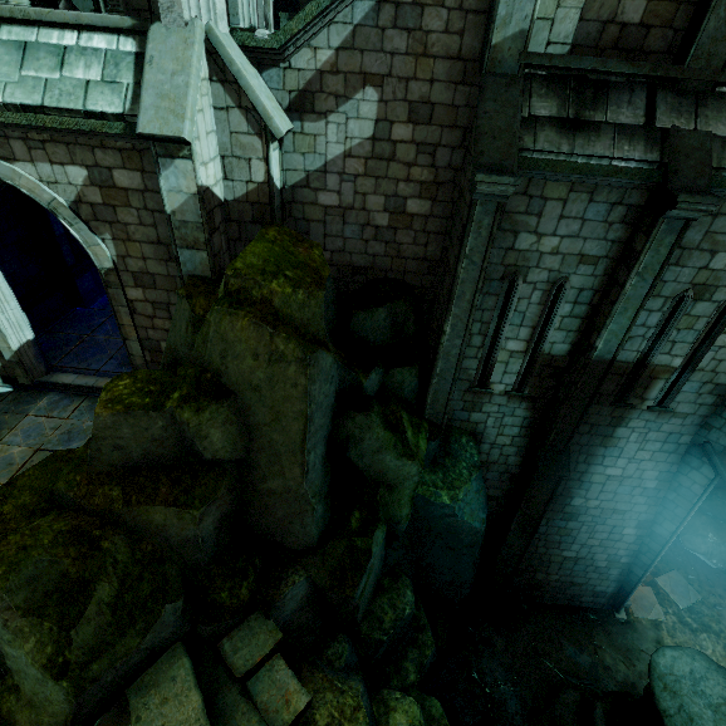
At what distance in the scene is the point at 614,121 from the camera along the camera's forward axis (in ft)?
20.9

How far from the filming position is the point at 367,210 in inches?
330

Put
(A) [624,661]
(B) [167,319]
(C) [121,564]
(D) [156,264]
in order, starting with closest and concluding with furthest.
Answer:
(C) [121,564]
(D) [156,264]
(B) [167,319]
(A) [624,661]

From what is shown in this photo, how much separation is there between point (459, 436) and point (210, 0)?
9897 mm

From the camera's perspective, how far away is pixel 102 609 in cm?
520

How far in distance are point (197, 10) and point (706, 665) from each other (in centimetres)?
1539

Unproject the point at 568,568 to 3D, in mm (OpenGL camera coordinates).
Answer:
(6713, -6684, -13253)

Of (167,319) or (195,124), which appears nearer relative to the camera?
(195,124)

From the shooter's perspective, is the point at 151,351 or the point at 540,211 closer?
the point at 540,211

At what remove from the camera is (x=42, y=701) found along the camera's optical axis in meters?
4.96

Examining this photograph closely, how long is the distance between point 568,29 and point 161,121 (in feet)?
21.8

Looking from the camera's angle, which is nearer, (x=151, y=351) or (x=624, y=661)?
(x=151, y=351)

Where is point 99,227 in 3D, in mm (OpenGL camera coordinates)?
(-5006, 2583, -7630)

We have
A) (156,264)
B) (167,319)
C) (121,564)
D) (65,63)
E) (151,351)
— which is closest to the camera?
(121,564)

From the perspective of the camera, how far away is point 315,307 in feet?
22.1

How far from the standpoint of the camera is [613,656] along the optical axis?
13150 mm

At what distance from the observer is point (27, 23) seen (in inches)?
245

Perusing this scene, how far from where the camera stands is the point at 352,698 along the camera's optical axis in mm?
6482

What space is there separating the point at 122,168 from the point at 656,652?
47.2 ft

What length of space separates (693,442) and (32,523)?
13.9 metres

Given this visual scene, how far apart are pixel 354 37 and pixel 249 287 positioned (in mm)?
4622

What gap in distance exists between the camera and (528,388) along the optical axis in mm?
9654

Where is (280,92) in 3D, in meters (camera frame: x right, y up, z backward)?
(-1.50, 4.95, -7.22)
